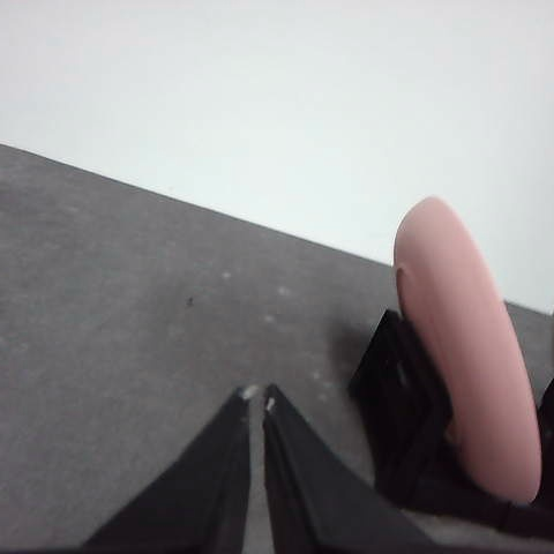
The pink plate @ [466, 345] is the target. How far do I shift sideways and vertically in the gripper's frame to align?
Right by 10.6 cm, down by 5.6 cm.
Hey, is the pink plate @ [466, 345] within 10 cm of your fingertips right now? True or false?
False.
